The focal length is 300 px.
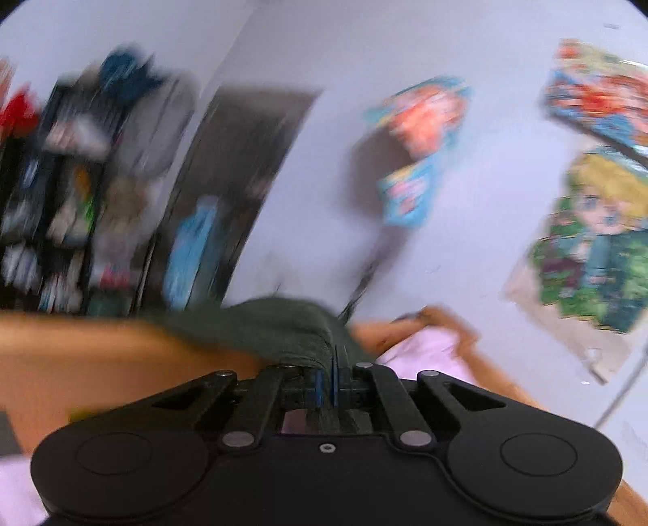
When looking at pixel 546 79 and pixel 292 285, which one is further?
pixel 292 285

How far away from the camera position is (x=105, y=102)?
1.057 meters

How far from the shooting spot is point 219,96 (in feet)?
4.495

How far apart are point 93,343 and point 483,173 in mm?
629

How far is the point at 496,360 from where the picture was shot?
18.45 inches

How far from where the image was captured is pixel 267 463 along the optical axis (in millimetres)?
53

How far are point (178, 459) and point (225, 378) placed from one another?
4.3 cm

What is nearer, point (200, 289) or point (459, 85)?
point (459, 85)

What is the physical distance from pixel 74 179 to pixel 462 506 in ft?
6.033

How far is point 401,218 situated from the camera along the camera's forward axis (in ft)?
1.351

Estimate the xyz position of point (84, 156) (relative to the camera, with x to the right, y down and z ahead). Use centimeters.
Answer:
(-126.7, -65.2, 112.6)

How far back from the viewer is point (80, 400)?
0.413 feet

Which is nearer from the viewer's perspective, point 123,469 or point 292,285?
point 123,469

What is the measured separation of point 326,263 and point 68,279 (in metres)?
1.637

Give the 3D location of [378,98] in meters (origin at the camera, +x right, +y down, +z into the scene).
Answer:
(0.135, -0.487, 0.709)

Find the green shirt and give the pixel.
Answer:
(276,328)

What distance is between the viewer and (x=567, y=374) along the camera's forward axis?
1.248 feet

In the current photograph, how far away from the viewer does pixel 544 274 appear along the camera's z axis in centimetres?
43.0
